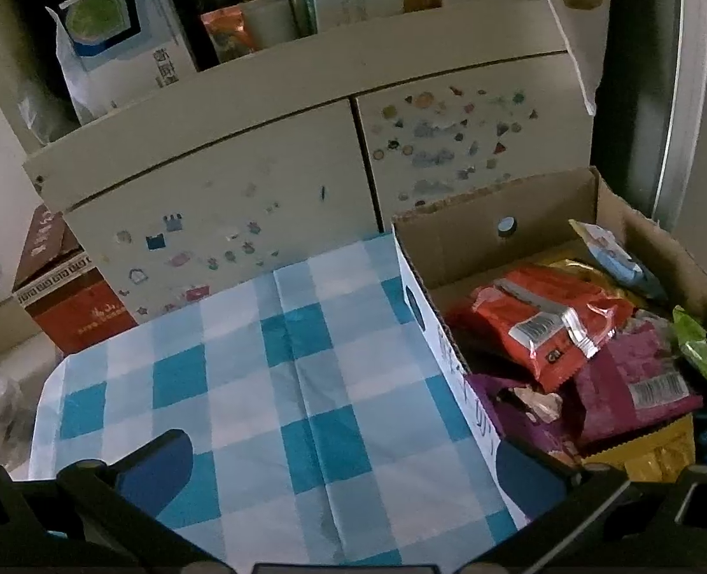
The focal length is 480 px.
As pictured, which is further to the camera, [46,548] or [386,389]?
[386,389]

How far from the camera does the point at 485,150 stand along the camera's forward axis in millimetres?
437

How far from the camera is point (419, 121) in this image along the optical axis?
1.307ft

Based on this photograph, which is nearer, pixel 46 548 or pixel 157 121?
pixel 46 548

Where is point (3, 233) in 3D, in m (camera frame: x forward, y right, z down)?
(0.774, -0.713, -0.127)

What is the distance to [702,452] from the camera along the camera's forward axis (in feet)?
0.636

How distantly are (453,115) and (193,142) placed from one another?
0.225m

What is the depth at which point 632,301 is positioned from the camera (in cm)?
29.3

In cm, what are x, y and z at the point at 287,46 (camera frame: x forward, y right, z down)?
(33.0, -4.9, -18.6)

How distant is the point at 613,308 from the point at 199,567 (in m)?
0.281

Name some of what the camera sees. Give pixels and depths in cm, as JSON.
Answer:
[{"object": "cream cabinet", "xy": [296, 164], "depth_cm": 39.3}, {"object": "red carton", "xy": [67, 285], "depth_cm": 57.3}, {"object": "cardboard box", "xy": [462, 234], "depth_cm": 36.1}, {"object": "blue-and-white checked tablecloth", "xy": [245, 374], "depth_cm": 37.0}]

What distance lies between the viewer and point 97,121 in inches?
12.35

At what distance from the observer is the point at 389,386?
0.336 meters

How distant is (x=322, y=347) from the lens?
37.5 centimetres

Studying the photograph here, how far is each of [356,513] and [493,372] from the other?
0.122 meters

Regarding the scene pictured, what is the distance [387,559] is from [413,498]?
0.042 m

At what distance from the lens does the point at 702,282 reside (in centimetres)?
27.0
